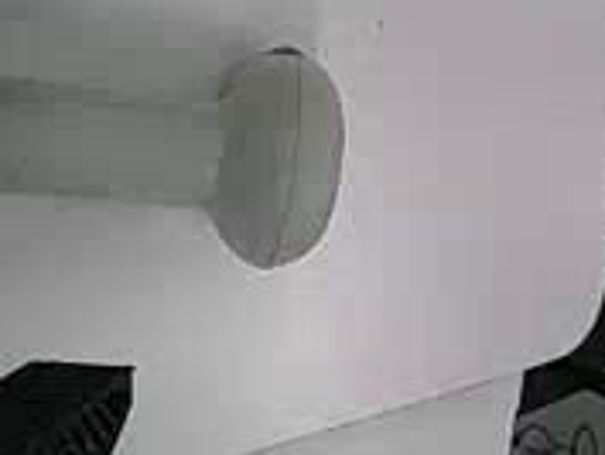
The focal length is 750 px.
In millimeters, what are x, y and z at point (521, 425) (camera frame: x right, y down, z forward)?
(543, 489, 1829)

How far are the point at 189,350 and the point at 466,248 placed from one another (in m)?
0.15

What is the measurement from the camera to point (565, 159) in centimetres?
40.5

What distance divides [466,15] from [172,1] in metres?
0.15

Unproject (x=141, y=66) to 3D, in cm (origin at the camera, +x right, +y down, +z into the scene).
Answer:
(-5.2, -5.4, 25.2)

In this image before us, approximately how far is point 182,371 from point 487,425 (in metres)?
0.26

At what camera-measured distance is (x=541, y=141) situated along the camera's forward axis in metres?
0.39

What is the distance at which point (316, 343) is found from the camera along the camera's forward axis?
0.33 metres

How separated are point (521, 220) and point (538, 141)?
0.04m

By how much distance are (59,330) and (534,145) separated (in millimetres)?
249

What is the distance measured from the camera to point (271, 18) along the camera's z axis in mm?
275

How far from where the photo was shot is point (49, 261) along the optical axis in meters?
0.26

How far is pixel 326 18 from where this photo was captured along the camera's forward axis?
28.9 cm

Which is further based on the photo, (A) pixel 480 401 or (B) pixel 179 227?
(A) pixel 480 401

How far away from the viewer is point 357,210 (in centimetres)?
32.4

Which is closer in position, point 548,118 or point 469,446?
point 548,118

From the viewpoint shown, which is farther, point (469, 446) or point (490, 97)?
point (469, 446)

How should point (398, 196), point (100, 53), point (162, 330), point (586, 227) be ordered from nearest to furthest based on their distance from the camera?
1. point (100, 53)
2. point (162, 330)
3. point (398, 196)
4. point (586, 227)

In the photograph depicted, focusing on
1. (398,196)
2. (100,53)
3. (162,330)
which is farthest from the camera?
(398,196)

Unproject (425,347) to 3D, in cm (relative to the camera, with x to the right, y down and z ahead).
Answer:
(6.2, 5.9, 37.4)

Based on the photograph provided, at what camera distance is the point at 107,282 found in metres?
0.27

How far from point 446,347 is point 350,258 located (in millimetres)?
90

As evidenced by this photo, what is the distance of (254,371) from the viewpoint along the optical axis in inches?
12.43
